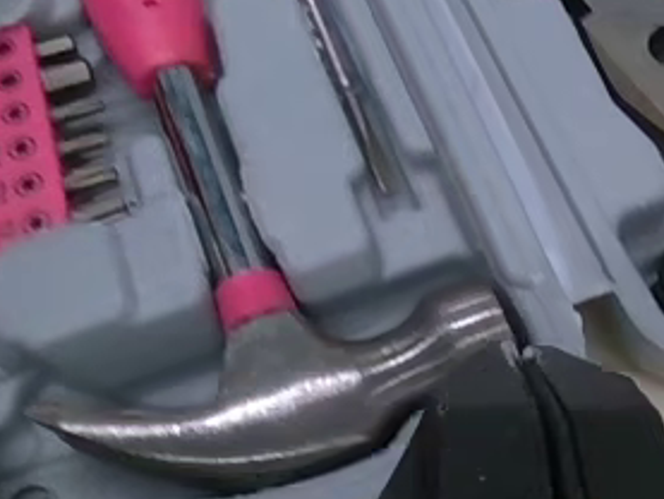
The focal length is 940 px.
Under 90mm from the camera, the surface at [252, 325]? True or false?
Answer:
false
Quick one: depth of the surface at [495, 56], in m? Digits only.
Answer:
0.167
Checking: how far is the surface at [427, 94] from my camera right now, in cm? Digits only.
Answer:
16.3
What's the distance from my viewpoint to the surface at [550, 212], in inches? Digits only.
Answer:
6.0
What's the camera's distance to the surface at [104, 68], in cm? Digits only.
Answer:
18.8
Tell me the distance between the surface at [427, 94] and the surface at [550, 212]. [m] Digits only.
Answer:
0.030
